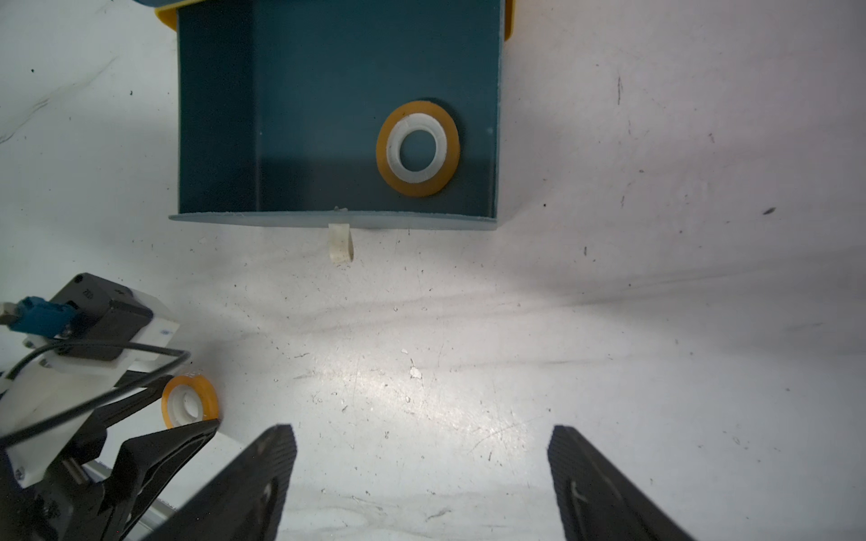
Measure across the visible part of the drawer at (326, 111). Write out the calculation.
Real size ≈ 19.1 cm
Edge pixels: (179, 109), (499, 115)
Size in pixels = √((499 − 179)² + (115 − 109)²) = 320 px
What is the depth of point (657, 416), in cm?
17.0
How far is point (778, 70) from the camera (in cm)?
15.3
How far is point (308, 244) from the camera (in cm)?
22.6
